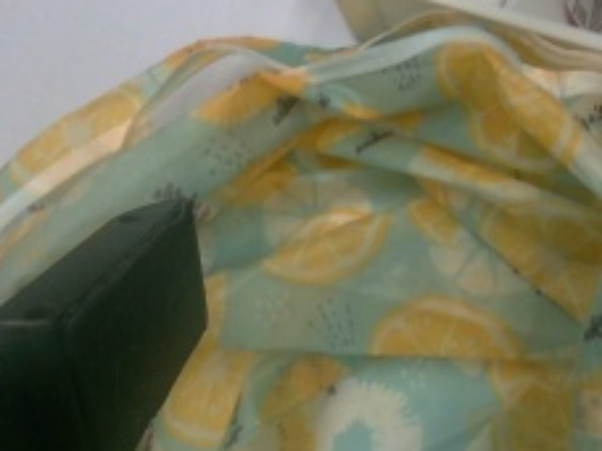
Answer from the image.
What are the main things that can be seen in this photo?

Patterned fabric, a dark gripper finger, a pale surface

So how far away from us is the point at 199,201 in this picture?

approx. 0.199 m

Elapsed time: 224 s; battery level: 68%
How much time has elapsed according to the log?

The elapsed time is 224 seconds.

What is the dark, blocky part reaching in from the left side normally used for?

It is normally used for gripping and holding objects.

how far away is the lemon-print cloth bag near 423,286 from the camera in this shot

approx. 0.180 m

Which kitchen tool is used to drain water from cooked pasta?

A colander

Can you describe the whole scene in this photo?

A crumpled pale blue-green cloth with a yellow citrus print fills most of the view. A dark, blocky gripper part reaches in from the left, and a plain pale surface shows behind the cloth at the top.

